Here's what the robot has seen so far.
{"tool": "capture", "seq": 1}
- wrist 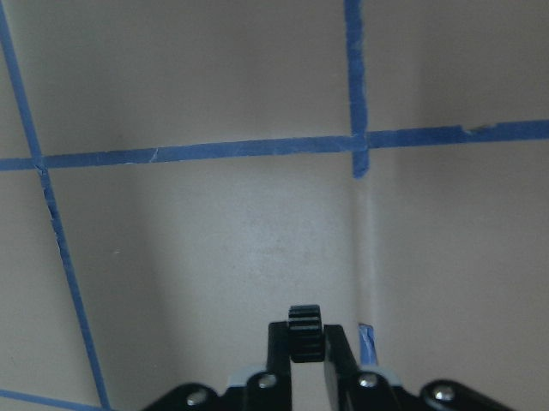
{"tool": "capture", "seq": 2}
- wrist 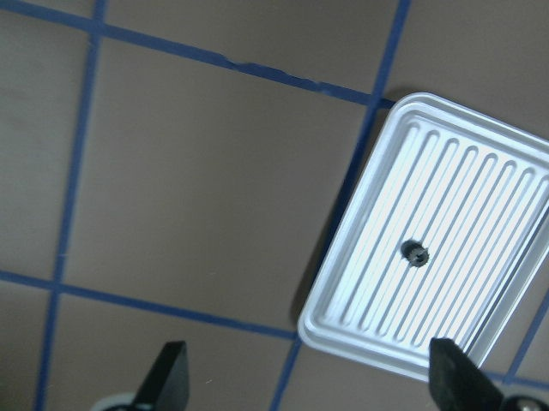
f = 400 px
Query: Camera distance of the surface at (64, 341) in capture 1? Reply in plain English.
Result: The surface at (64, 341) in capture 1 lies at roughly 32.3 centimetres from the camera.
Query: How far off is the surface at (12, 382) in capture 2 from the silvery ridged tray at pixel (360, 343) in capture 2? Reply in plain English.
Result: The actual distance between the silvery ridged tray at pixel (360, 343) in capture 2 and the surface at (12, 382) in capture 2 is close to 34.8 centimetres.
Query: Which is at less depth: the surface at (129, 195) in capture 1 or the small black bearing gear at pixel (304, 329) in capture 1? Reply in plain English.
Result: Comparing the surface at (129, 195) in capture 1 and the small black bearing gear at pixel (304, 329) in capture 1, the smaller distance from the camera belongs to the small black bearing gear at pixel (304, 329) in capture 1.
